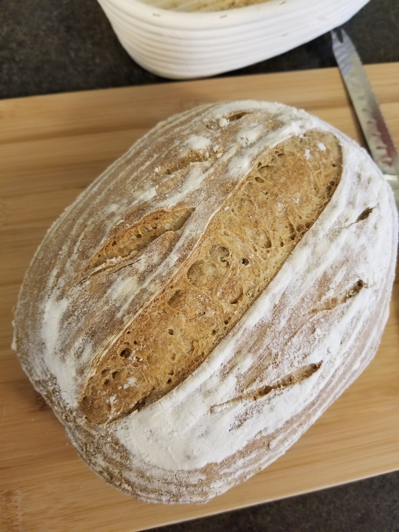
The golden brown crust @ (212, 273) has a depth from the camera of 25.7 centimetres.
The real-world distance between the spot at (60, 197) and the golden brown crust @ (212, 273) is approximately 14.0 centimetres.
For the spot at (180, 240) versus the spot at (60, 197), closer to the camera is the spot at (180, 240).
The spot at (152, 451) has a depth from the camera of 24.7 centimetres.
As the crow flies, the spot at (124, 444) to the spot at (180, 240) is 10.1 centimetres.
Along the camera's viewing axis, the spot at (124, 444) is 24.7 centimetres out.
